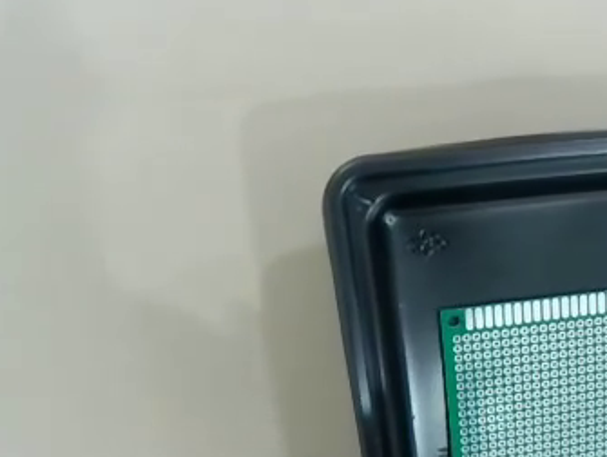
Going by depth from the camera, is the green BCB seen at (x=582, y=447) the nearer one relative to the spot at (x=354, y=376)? No.
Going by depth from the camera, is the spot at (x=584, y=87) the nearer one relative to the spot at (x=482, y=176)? No.
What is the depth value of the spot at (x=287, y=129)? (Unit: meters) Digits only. 0.154
